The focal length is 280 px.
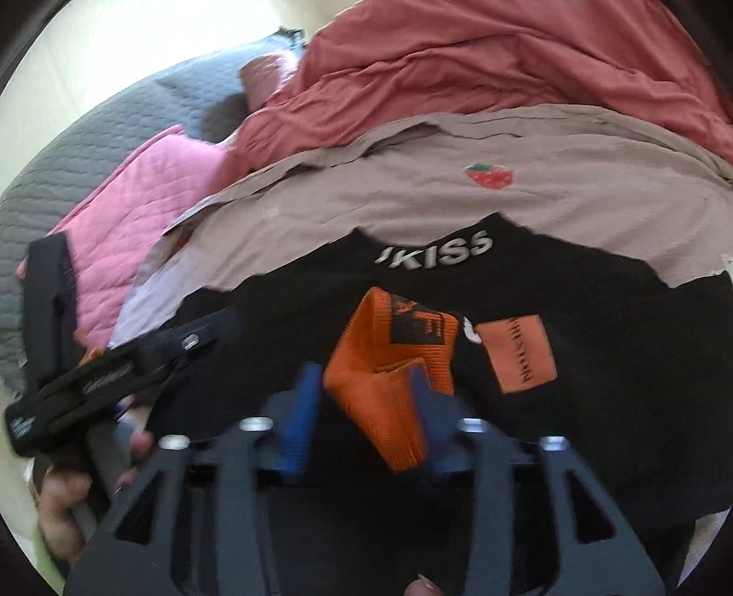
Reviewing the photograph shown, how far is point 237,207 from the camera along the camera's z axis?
18.23 inches

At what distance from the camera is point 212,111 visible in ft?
2.591

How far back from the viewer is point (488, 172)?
0.256 m

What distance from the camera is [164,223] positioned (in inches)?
21.48

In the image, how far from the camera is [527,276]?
16.7 centimetres

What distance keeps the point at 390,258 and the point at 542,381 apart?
0.497 feet

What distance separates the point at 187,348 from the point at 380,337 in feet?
0.315

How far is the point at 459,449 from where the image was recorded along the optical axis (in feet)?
0.237

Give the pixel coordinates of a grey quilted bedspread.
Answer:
(92, 138)

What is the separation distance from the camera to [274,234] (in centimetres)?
35.2

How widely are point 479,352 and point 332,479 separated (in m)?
0.110

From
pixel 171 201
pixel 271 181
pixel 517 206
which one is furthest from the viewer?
pixel 171 201

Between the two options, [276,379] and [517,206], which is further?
[517,206]

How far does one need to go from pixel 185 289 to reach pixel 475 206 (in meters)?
0.413

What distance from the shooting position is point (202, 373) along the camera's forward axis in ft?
0.714

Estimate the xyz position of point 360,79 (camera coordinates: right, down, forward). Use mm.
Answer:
(-6, -399, 390)

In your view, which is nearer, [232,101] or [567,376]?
[567,376]

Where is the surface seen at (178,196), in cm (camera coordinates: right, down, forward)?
(-47.5, -26.8, 56.7)
